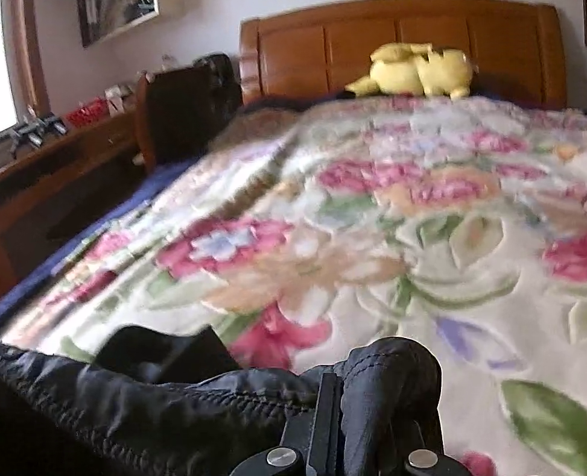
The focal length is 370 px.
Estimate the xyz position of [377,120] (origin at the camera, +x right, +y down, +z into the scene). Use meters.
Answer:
(0.266, -0.396, 1.204)

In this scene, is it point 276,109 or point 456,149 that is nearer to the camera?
point 456,149

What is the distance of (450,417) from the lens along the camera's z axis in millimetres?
260

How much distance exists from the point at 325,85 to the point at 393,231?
4.008 ft

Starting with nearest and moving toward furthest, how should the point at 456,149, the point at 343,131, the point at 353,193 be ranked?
the point at 353,193
the point at 456,149
the point at 343,131

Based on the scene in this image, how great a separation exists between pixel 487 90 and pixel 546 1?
66.3 cm

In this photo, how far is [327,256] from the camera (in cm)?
52.0

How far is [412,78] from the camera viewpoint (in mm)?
1270

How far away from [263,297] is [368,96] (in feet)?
3.71

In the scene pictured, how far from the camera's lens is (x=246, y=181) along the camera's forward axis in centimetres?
88.1

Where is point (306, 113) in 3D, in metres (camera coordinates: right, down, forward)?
(0.038, -0.466, 1.376)

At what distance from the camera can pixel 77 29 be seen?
1.58 m

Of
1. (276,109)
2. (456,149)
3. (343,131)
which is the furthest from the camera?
(276,109)

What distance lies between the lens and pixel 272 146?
1133mm

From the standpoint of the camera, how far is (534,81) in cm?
129.4

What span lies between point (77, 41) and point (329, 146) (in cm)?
163.3

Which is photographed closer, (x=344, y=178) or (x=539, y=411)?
(x=539, y=411)

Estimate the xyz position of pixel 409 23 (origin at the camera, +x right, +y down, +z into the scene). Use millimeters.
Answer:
(452, -944, 1399)

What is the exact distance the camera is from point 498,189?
0.63 m

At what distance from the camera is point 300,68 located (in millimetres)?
1596

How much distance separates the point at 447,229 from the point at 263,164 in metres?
0.58

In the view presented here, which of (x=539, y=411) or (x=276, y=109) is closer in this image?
(x=539, y=411)

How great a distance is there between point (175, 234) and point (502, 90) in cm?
138.8
